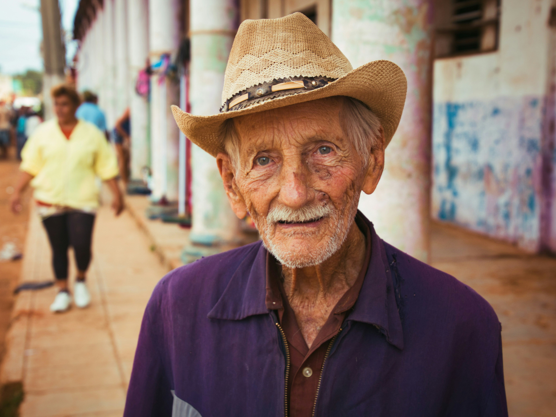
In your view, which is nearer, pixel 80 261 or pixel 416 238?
pixel 416 238

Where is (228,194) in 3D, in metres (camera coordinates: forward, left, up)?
(1.64, 0.15, 0.04)

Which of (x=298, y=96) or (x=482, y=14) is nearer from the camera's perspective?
(x=298, y=96)

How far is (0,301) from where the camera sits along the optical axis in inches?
224

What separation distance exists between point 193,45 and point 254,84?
4144mm

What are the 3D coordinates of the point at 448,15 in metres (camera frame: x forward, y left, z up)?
(7.40, -2.38, 2.70)

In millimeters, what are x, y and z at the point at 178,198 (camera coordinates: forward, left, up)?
(8601, 1629, 163)

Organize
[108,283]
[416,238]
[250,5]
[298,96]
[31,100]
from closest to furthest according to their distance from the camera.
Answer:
[298,96] → [416,238] → [108,283] → [250,5] → [31,100]

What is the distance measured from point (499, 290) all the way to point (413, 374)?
4.02 m

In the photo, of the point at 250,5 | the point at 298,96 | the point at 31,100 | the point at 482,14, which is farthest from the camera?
the point at 31,100

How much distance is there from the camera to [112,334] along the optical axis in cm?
434

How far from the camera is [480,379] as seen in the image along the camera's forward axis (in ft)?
4.23

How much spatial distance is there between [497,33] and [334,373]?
6469 mm

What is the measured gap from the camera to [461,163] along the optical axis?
7279 mm

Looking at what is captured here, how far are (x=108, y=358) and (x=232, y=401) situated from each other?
2.90m

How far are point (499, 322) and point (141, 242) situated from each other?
6896mm

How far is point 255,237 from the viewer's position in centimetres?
651

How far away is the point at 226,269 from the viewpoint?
1.50 m

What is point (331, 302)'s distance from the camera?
1.50 m

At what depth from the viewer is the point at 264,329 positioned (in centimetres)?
134

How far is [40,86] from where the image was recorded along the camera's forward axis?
65864mm

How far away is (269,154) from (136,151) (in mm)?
10172

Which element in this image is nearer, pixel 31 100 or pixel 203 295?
pixel 203 295
